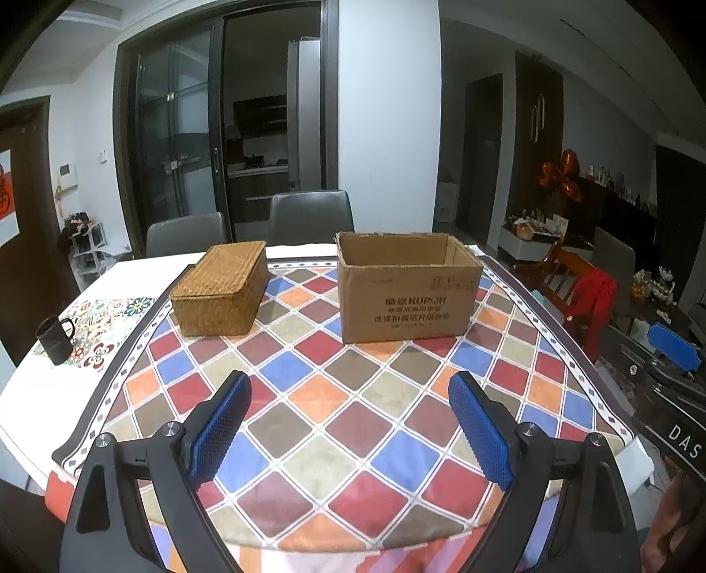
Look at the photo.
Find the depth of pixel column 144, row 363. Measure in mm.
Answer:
I'd estimate 399 mm.
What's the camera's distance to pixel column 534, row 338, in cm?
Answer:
Somewhere near 46.5 cm.
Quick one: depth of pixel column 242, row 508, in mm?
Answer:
Depth: 221 mm.
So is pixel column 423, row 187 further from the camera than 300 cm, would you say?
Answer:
no
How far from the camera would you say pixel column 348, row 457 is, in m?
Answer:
Around 0.291 m.
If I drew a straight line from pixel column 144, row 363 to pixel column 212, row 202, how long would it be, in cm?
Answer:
Around 152.1 cm, point to point.
